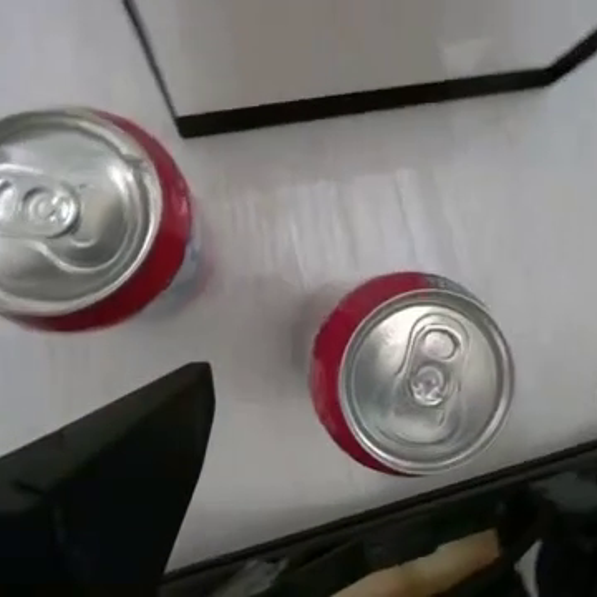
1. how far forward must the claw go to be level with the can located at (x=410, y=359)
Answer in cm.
4.2
